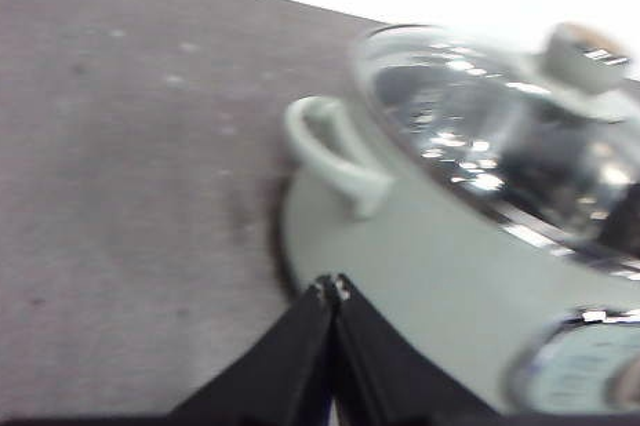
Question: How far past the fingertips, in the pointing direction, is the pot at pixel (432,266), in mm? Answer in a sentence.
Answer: In the pointing direction, the distance still to close between the jaws and the pot at pixel (432,266) is 139 mm.

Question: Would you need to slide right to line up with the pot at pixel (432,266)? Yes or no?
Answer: Yes.

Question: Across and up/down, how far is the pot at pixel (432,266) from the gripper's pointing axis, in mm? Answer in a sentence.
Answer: To center the pot at pixel (432,266) on the tool axis, the gripper moves 47 mm right and 71 mm down.

